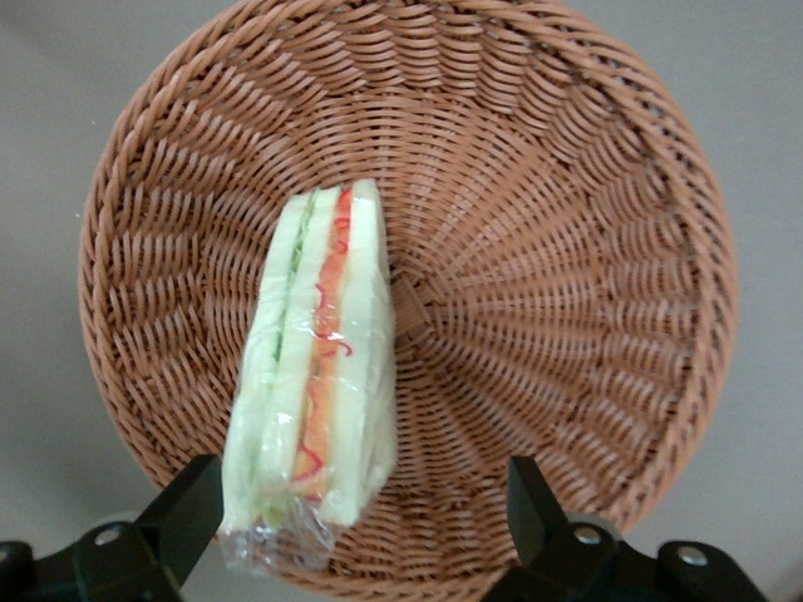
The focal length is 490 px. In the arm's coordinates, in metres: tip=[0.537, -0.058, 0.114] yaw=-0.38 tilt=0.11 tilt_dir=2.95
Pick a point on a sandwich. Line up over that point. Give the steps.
Sandwich: pixel (314, 408)
Spot straight below the gripper: (376, 441)
Gap right in the image ≈ -0.020 m
Gap up in the image ≈ 0.016 m
Image right, in the arm's axes = (cos(yaw), sin(yaw)) = (cos(-0.38), sin(-0.38)) = (0.929, -0.371)
Image up, in the arm's axes = (-sin(yaw), cos(yaw)) = (0.371, 0.929)
Move = gap right × image right + gap up × image up = -0.020 × (0.929, -0.371) + 0.016 × (0.371, 0.929) = (-0.013, 0.022) m
Goal = tip + move = (0.537, -0.058) + (-0.013, 0.022) = (0.524, -0.036) m
Length of the move = √((-0.013)² + 0.022²) = 0.026 m
Lined up already (within 0.02 m)? 0.026 ≥ 0.02, so no
